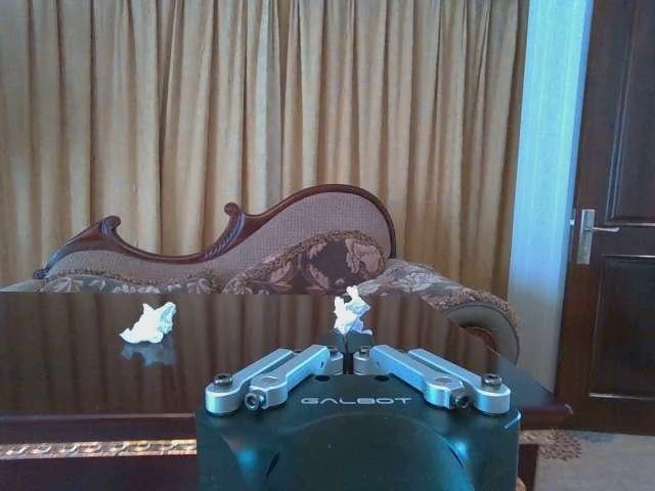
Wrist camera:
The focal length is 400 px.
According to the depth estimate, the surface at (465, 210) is 2.6 m from the camera.
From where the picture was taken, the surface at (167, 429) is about 0.4 m away.
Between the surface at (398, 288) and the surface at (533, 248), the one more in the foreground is the surface at (398, 288).
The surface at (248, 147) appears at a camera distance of 2.4 m.
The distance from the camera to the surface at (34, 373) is 0.4 m.
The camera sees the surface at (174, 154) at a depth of 2.4 m.
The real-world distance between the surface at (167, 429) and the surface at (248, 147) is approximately 2.2 m.
